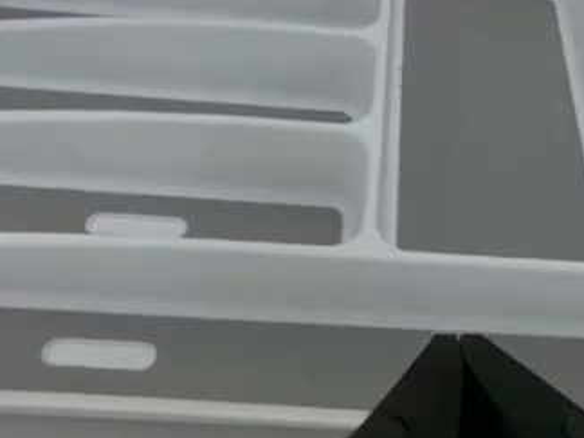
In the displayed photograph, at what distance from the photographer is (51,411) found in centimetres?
23.0

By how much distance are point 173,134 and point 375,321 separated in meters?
0.114

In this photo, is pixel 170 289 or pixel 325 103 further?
pixel 325 103

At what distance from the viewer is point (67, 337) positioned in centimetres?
24.5

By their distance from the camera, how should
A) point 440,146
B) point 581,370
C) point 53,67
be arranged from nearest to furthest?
1. point 581,370
2. point 440,146
3. point 53,67

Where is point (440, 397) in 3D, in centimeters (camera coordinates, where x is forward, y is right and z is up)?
(7.4, 2.0, -2.4)

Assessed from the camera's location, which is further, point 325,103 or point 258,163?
point 325,103

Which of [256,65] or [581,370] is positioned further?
[256,65]

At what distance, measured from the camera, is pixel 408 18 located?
0.343m

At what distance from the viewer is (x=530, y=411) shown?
6.8 centimetres

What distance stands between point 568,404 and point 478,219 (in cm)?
20.1

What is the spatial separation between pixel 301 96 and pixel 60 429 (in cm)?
18.0

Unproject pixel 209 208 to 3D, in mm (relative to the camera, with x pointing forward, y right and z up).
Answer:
(274, -35, 4)

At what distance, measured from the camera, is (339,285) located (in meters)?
0.221

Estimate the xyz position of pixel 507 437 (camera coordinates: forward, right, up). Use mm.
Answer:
(67, 26, -27)

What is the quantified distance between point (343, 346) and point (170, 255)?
7.5 centimetres

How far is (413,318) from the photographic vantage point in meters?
0.232

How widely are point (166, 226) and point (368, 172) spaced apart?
0.096 m

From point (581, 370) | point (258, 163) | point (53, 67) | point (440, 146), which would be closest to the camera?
point (581, 370)

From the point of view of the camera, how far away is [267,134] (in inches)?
9.81

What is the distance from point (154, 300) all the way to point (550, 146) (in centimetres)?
20.1

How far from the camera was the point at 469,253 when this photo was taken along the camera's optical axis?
252 mm

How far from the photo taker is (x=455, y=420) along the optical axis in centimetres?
6.8
